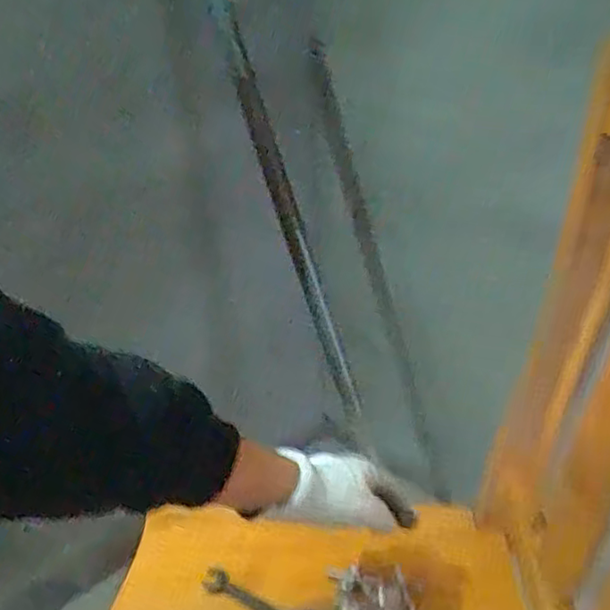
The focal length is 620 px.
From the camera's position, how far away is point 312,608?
1.876ft

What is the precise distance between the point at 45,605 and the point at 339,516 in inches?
28.81

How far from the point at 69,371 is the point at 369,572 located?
401 millimetres

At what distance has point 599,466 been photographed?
545 mm

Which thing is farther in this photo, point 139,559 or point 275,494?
point 139,559

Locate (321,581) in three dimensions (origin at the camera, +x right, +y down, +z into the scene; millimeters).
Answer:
(16, 267, 594)

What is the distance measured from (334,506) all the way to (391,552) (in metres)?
0.198

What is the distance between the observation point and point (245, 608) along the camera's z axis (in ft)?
1.890

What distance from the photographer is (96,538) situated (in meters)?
1.002

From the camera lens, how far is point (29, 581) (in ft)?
3.219

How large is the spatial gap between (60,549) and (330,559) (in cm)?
58.4

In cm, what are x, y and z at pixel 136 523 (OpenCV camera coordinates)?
(-27.5, 35.6, 100.3)

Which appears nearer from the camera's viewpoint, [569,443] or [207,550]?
[569,443]

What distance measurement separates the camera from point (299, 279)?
86.6 cm

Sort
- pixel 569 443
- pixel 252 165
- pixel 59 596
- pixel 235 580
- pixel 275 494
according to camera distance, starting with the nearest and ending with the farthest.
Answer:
pixel 275 494, pixel 569 443, pixel 235 580, pixel 252 165, pixel 59 596

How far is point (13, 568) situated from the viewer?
98.4 cm

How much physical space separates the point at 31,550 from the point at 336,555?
0.617 m

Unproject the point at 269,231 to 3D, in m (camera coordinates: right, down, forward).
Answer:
(-0.049, -0.100, 0.854)

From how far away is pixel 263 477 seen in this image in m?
0.464

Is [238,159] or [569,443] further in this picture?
[238,159]

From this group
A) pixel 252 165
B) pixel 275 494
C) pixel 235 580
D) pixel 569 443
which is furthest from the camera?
pixel 252 165

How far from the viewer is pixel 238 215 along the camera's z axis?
2.845ft

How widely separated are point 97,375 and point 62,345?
28mm
